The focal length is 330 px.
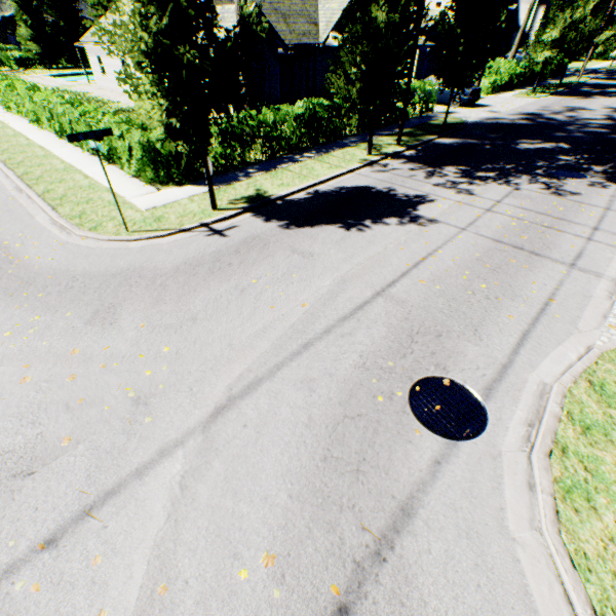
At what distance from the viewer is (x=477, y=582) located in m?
3.35

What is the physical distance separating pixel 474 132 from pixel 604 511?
19633 millimetres

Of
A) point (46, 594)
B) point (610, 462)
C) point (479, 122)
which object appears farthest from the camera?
point (479, 122)

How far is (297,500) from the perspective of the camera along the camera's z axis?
12.9 ft

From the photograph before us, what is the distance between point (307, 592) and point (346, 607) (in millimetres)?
399

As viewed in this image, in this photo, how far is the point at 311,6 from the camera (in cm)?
2613

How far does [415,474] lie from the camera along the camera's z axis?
13.7 ft

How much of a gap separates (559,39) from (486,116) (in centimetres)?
1181

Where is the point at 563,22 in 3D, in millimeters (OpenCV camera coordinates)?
(18708, -20941, 24744)

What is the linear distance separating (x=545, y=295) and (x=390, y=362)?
4.14 metres

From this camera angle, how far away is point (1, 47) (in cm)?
6349

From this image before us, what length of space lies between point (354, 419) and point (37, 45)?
6548 cm

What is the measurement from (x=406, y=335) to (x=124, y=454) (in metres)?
4.88

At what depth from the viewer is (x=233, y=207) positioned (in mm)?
10301

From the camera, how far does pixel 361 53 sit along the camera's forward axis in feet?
38.1

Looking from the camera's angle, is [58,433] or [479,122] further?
[479,122]

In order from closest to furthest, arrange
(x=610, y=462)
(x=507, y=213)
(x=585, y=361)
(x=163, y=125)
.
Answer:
(x=610, y=462) → (x=585, y=361) → (x=163, y=125) → (x=507, y=213)

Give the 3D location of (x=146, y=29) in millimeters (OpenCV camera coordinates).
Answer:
(-3320, -5717, 6819)

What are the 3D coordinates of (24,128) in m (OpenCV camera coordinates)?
(-15.98, -10.07, 18.50)

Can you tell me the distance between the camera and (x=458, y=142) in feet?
55.1

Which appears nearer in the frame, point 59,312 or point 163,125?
point 59,312

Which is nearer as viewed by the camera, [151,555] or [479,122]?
[151,555]

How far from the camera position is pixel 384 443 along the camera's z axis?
450 centimetres
